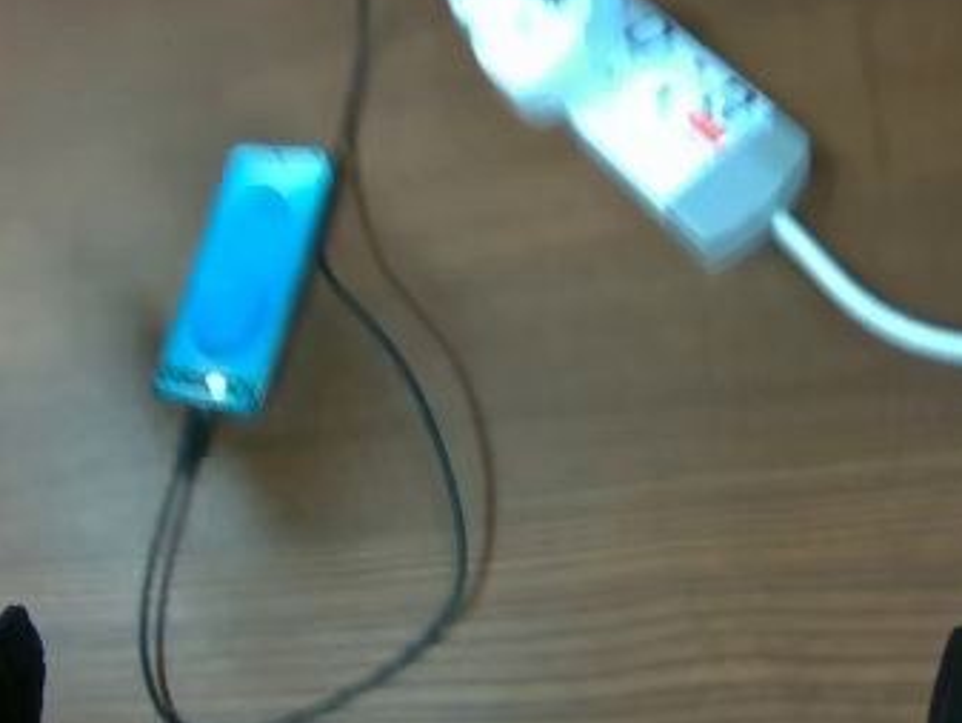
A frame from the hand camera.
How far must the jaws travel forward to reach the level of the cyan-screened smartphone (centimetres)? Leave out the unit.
38.6
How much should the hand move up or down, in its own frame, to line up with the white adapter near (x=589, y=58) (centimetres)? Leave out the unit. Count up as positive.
+0.8
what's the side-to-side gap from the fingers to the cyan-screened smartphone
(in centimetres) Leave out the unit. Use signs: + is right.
-12.7
